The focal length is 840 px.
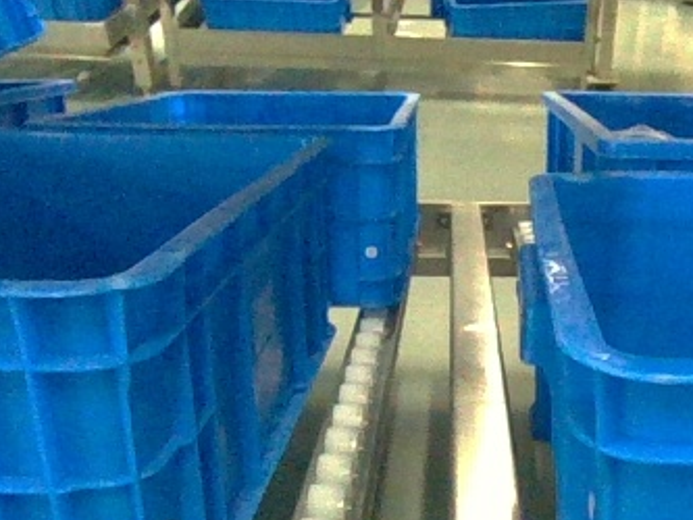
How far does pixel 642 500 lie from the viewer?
0.240 meters

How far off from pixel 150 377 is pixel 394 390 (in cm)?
42.7

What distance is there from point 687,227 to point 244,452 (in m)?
0.309

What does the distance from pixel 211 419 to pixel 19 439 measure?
88 mm

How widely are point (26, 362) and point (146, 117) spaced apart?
76.6cm

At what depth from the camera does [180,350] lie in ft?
1.139

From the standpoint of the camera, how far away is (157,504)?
1.117 feet

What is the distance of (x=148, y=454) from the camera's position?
33.3cm

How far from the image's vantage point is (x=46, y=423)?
311 mm

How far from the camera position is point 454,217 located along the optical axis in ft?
3.417

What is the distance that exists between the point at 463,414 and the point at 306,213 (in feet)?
0.629

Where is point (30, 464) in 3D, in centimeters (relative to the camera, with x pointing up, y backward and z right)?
(-7.6, -32.3, -11.5)

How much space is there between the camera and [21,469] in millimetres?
324

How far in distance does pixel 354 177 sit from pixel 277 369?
0.829ft

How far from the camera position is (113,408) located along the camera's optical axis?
12.41 inches

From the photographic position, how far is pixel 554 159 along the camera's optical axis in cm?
99.9

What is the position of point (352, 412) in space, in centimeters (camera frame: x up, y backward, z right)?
(-10.9, -60.2, 0.4)

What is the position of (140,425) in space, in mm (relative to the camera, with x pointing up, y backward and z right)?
(-62, -325, -76)
